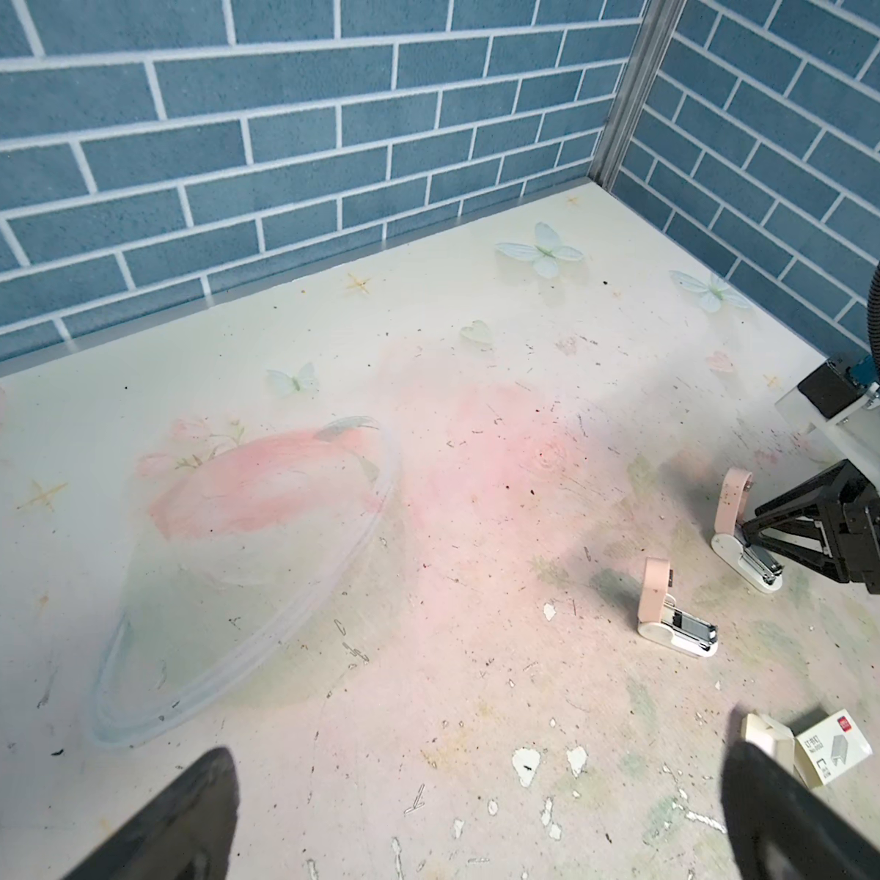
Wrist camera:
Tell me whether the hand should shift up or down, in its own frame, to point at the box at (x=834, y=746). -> down
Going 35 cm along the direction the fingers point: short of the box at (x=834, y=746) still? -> no
